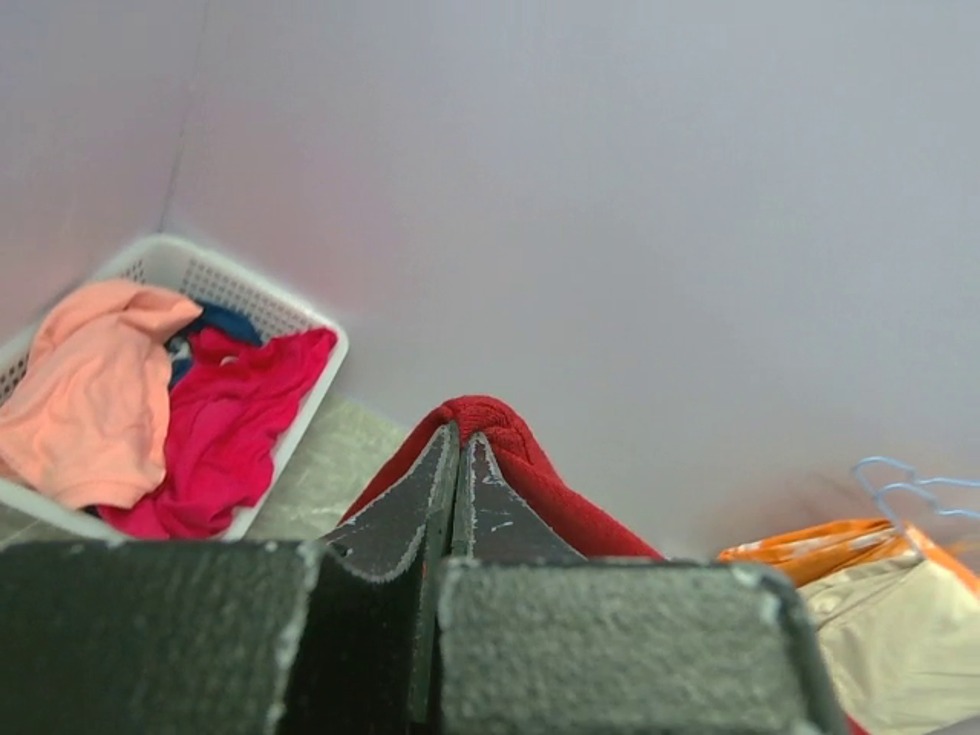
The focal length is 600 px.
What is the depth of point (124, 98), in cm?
49.2
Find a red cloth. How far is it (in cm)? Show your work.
Position in the image: (239, 397)
Endpoints: (171, 402), (270, 454)
Apparent size = √((270 - 171)² + (454 - 402)²) = 112 px
Physical size ≈ 11.8 cm
Depth = focal length · physical size / apparent size = 600 · 11.8 / 112 = 63.2 cm
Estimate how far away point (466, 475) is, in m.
0.111
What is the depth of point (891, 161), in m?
0.495
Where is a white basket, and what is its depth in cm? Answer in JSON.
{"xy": [164, 261], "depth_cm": 70.1}
